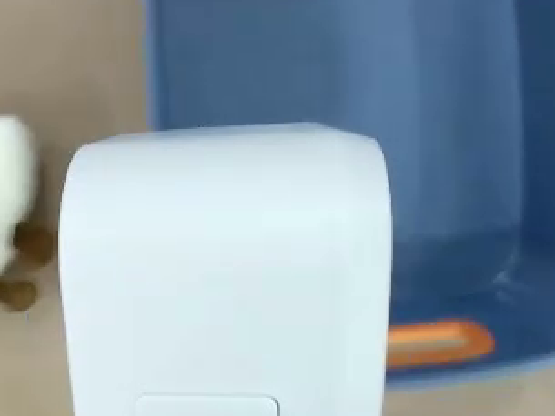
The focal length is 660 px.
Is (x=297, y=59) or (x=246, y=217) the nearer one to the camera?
(x=246, y=217)

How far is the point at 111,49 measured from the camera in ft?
0.979

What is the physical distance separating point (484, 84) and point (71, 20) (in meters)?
0.207

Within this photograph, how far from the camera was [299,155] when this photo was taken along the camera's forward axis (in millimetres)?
98

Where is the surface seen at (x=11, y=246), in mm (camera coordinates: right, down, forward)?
(-114, 15, 268)

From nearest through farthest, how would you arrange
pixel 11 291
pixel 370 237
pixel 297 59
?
pixel 370 237
pixel 11 291
pixel 297 59

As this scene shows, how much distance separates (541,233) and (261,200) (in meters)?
0.264

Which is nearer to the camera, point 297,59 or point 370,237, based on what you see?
point 370,237

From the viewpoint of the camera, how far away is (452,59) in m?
0.323

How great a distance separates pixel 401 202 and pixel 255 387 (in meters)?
0.241

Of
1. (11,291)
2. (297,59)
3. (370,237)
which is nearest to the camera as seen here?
(370,237)

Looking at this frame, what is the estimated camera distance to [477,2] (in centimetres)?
32.3

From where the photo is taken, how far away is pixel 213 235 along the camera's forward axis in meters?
0.093

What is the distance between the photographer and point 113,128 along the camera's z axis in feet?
0.989

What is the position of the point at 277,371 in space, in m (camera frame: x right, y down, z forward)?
(0.000, 0.024, 0.095)

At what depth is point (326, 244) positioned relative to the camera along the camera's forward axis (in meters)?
0.092

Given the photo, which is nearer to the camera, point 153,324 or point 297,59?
point 153,324

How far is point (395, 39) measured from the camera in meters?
0.317

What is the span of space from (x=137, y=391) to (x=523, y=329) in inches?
8.84

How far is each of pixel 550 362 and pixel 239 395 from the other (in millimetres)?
197

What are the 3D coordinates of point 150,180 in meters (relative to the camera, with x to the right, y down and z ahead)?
(-0.018, -0.004, 0.095)

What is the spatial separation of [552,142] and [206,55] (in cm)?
17.2

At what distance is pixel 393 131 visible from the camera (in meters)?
0.321
